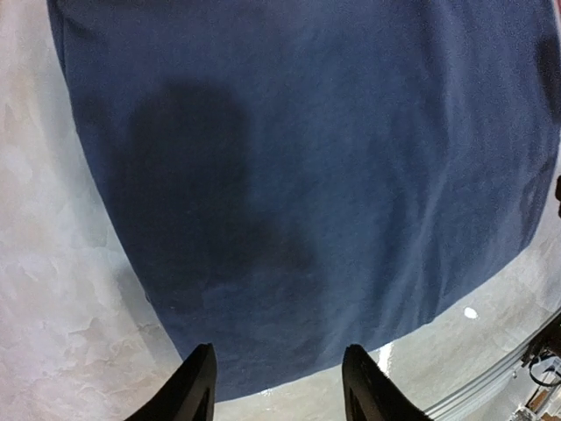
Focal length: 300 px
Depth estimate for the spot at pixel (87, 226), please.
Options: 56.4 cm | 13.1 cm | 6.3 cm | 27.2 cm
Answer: 13.1 cm
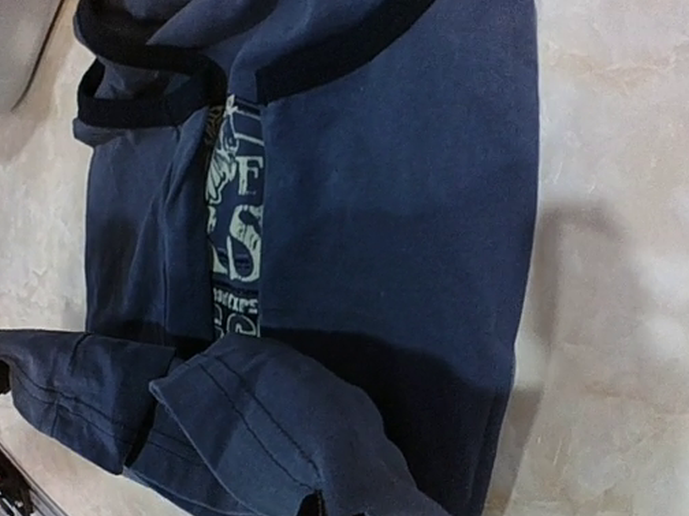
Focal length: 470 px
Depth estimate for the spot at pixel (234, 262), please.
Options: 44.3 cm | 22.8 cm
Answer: 22.8 cm
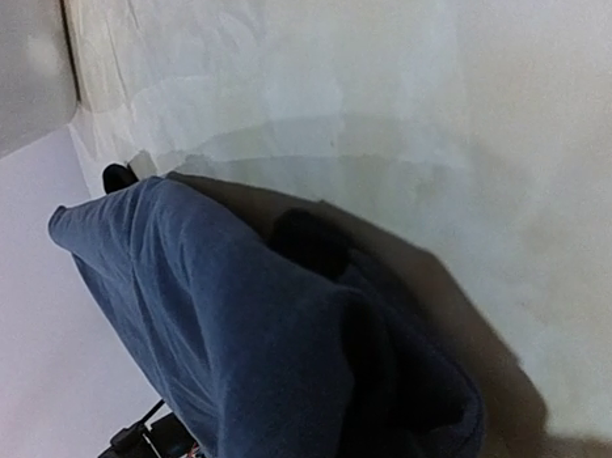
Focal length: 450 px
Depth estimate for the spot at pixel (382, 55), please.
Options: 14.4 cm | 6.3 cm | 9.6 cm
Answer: 6.3 cm
